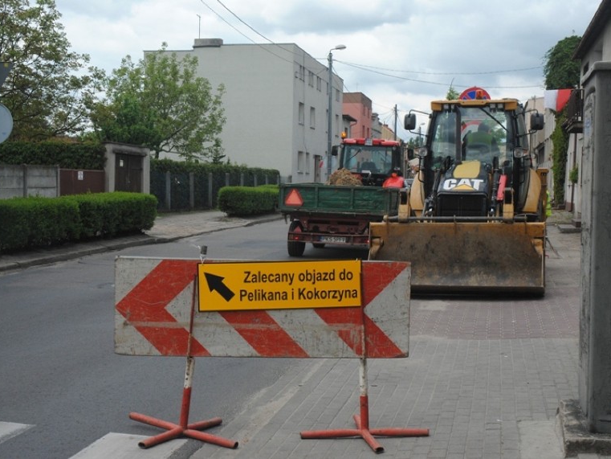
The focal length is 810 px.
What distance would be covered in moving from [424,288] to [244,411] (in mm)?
6225

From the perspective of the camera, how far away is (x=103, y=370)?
7.38 metres

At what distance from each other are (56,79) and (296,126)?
26.3 meters

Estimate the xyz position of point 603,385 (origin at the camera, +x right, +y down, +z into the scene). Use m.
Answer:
(1.71, 0.90, 4.72)

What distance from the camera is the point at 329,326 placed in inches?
213

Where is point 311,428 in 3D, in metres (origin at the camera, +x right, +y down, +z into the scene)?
(0.04, 1.36, 5.56)

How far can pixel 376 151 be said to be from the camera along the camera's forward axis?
21.7m

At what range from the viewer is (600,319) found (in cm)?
470

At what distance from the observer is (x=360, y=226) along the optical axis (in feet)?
53.0

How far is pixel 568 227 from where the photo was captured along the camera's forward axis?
2584cm

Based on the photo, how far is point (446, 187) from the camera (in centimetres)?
1292

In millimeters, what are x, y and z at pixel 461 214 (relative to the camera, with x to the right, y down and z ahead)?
(2461, -241, 12912)

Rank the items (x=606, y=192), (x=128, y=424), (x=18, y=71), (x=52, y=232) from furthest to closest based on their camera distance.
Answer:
1. (x=18, y=71)
2. (x=52, y=232)
3. (x=128, y=424)
4. (x=606, y=192)

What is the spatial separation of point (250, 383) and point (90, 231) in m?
12.7

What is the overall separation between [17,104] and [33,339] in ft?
77.8

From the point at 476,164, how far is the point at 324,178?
46726 millimetres

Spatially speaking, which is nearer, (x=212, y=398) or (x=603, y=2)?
(x=212, y=398)

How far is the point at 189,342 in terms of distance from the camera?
549cm

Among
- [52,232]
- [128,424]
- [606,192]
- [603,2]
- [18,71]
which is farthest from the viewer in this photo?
[18,71]

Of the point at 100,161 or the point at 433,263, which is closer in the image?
the point at 433,263

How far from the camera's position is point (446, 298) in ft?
39.2

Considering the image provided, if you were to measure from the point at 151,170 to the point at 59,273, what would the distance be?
57.0 feet
